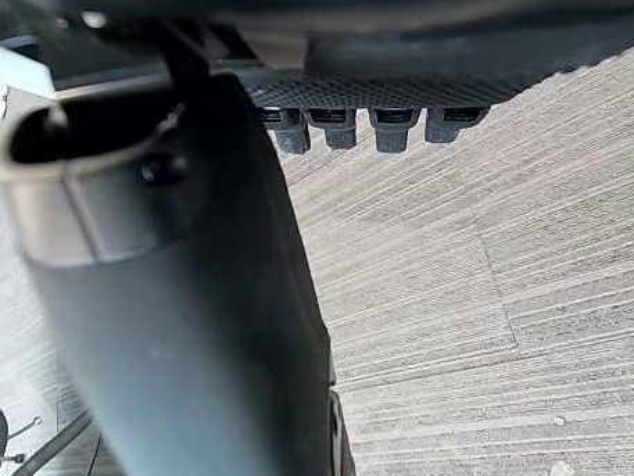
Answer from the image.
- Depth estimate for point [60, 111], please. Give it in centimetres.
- It's roughly 5.5 centimetres from the lens.
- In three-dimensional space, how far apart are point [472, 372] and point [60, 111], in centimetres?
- About 69.9 centimetres.
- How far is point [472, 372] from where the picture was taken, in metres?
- Close to 0.652 metres.
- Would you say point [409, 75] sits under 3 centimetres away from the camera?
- No
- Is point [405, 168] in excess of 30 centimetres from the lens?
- Yes
